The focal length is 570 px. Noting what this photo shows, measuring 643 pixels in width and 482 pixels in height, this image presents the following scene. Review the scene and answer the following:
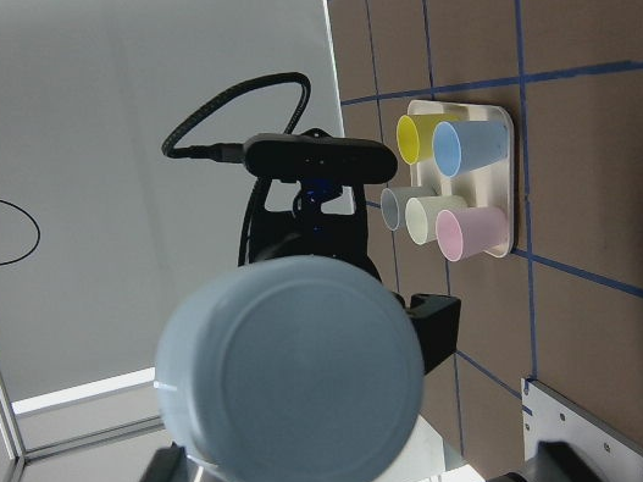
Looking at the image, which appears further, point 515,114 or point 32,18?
point 32,18

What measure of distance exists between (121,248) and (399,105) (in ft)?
4.998

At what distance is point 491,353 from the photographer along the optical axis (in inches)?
37.19

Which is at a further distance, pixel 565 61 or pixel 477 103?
pixel 477 103

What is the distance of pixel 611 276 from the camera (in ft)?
2.134

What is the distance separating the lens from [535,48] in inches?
27.55

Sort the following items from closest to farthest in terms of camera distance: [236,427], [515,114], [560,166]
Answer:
[236,427] < [560,166] < [515,114]

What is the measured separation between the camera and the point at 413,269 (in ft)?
3.896

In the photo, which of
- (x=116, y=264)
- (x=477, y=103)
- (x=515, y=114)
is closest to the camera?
(x=515, y=114)

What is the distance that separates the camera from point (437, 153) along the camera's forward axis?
2.678ft

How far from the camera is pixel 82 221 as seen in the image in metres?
2.191

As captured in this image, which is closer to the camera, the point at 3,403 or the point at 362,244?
the point at 362,244

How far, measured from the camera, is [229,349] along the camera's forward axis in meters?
0.166

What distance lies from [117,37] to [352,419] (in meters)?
2.205

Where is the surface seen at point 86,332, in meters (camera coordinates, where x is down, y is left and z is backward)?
(0.372, 0.957, -2.291)

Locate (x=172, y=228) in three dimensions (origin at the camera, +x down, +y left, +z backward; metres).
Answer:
(-0.049, 0.600, -2.285)

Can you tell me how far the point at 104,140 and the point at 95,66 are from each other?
26.9 cm

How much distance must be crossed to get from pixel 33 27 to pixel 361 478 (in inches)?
88.93

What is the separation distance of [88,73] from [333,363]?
219.3 centimetres

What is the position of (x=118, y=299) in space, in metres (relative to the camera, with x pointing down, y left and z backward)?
(0.238, 0.824, -2.297)

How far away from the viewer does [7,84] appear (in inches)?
79.69

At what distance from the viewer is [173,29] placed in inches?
83.74

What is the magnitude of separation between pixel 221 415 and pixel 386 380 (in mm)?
51
